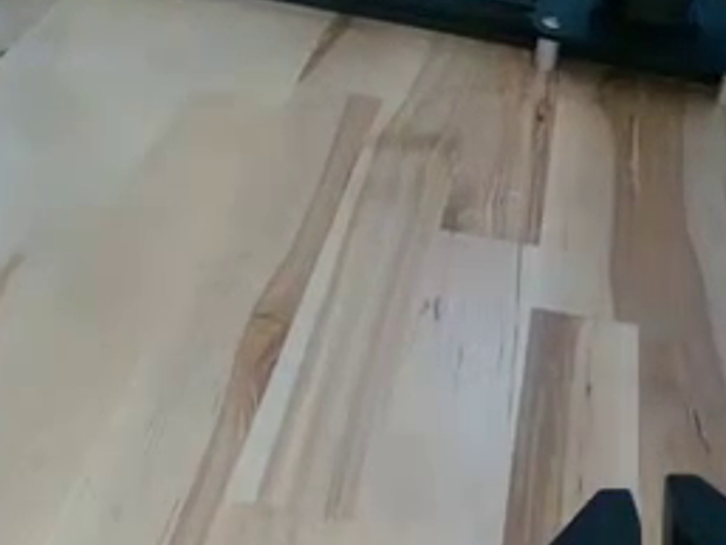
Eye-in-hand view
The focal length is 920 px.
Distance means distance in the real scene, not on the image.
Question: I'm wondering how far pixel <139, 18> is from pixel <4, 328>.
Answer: 23.8 centimetres

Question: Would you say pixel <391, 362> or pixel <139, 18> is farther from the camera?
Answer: pixel <139, 18>

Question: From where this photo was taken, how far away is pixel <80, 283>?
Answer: 37.1 centimetres

